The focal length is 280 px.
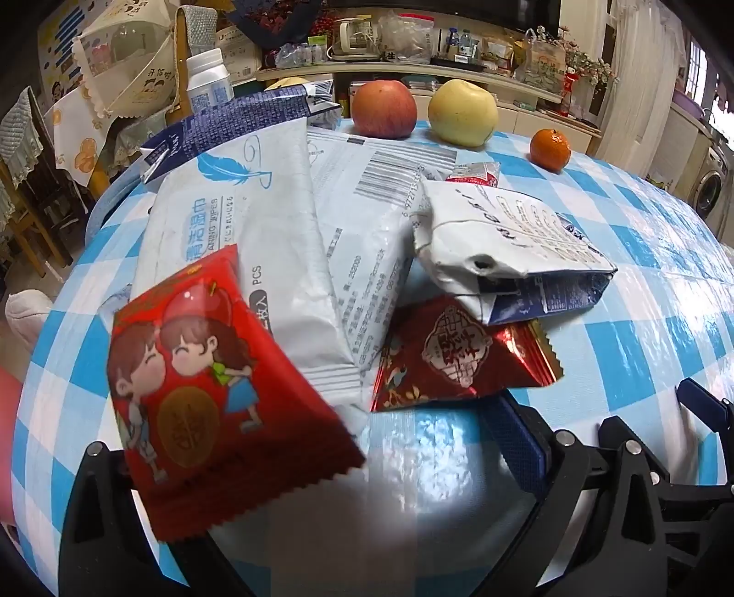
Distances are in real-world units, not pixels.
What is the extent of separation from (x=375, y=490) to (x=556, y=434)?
6.9cm

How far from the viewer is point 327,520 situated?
0.08 meters

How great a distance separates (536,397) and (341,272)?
0.348ft

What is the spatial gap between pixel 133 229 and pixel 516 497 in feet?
1.08

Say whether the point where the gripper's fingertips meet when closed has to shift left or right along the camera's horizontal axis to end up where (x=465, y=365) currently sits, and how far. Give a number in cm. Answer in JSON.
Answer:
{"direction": "right", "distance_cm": 3.9}

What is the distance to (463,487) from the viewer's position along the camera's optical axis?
0.09m

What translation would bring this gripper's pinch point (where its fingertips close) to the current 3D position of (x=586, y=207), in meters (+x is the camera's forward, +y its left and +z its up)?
(0.063, -0.213, 0.123)

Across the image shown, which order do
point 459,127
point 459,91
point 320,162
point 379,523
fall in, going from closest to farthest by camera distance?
point 379,523, point 320,162, point 459,91, point 459,127

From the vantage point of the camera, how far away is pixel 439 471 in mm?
94

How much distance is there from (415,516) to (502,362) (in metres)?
0.07

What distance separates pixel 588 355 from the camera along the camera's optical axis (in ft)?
0.38

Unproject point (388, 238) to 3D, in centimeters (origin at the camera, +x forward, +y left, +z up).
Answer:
(11.1, -1.0, 2.5)

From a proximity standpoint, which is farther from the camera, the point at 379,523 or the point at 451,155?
the point at 451,155

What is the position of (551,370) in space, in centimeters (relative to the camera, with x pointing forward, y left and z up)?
(9.1, -7.5, -2.8)

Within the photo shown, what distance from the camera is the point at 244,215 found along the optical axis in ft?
0.34

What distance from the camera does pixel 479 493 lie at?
0.286ft

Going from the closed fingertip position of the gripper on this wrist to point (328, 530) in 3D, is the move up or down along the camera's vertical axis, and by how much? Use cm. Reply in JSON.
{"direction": "down", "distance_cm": 5.5}

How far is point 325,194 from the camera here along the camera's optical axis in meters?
0.12

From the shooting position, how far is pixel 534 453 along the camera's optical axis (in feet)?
0.20

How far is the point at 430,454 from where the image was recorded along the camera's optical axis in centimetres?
9.9

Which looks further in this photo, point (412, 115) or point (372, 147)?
point (412, 115)

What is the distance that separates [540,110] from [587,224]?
1.35m

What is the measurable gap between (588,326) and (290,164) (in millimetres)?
183

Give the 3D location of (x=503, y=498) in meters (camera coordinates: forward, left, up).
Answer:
(0.085, -0.059, -0.082)

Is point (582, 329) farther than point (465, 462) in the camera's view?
Yes

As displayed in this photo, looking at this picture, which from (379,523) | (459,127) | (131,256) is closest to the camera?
(379,523)

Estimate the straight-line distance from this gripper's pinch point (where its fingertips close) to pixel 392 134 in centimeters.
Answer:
24.9
